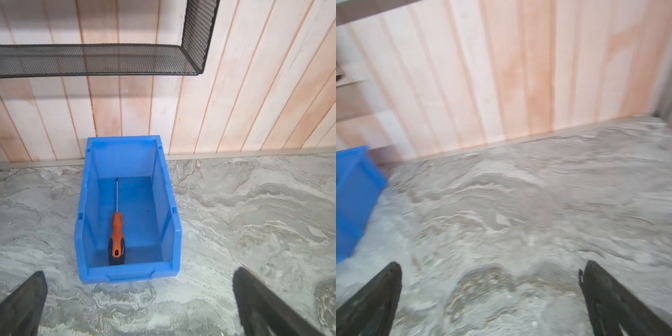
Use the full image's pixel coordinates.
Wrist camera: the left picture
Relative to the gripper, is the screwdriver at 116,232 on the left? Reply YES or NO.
YES

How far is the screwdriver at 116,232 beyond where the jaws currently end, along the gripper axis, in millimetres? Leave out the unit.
205

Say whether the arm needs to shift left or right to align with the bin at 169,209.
right

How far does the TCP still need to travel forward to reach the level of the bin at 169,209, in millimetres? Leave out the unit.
182

